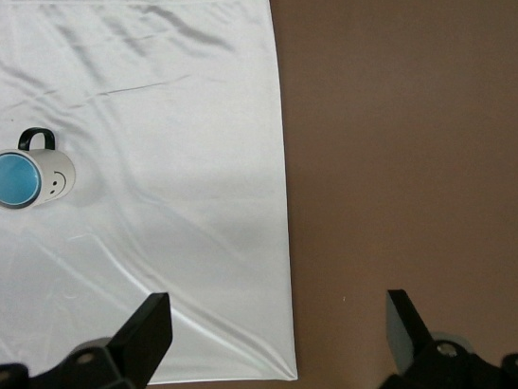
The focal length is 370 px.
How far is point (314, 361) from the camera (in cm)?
66.5
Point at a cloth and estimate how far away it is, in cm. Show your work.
Position in the image: (170, 123)
Opposite edges: (42, 179), (285, 172)
Size in the image = √((285 - 42)² + (179 - 172)²) = 243 px
Real size ≈ 37.5 cm
Distance = focal length · real size / size in the image = 370 · 37.5 / 243 = 57.1 cm
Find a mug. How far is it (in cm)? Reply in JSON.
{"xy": [59, 182], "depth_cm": 58.6}
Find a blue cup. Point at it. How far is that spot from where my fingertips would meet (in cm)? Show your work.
Where the fingertips would meet: pixel (280, 296), depth ≈ 16.4 cm
Blue cup: pixel (18, 178), depth ≈ 54.1 cm
Forward = object depth - fingertip depth = 54.1 - 16.4 = 37.7 cm
Right of the fingertips ≈ -41.5 cm
Down from the fingertips ≈ -3.6 cm
Distance = √(forward² + right² + down²) = √(37.7² + (-41.5)² + (-3.6)²) = 56.2 cm
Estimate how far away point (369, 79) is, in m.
0.61
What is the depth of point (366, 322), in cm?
65.5
